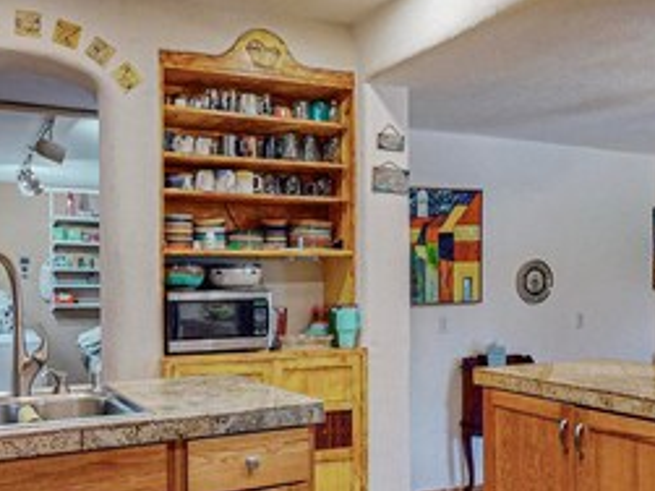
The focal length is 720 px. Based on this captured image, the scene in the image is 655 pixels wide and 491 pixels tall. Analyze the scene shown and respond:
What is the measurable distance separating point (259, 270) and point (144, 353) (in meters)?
0.73

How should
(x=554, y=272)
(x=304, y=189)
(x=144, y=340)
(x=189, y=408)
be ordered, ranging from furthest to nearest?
(x=554, y=272) > (x=304, y=189) > (x=144, y=340) > (x=189, y=408)

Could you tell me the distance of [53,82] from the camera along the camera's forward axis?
3800 mm

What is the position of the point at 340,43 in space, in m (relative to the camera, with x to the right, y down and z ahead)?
(0.04, -1.03, 3.79)

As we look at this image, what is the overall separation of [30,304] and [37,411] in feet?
19.1

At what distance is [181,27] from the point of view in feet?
11.0

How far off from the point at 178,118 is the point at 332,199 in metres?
0.88

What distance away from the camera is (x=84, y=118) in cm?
432

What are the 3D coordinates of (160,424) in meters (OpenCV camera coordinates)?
(-0.42, 0.44, 1.72)

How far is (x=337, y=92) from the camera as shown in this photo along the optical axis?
12.4 ft

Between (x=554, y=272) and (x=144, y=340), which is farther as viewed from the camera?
(x=554, y=272)

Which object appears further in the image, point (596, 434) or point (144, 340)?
point (144, 340)

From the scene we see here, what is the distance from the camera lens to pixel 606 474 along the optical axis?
89.7 inches

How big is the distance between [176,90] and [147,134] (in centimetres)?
35

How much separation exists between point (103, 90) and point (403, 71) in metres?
1.44

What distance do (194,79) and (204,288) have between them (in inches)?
39.8

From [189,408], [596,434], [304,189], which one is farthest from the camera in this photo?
[304,189]

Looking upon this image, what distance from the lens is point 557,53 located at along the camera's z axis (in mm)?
3409

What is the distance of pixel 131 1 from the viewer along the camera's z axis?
10.6 feet

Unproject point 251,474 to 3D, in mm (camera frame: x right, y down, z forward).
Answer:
(-210, 606, 1862)

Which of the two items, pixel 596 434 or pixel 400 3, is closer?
pixel 596 434

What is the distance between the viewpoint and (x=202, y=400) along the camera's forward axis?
1993 millimetres

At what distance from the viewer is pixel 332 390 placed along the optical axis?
3.55m
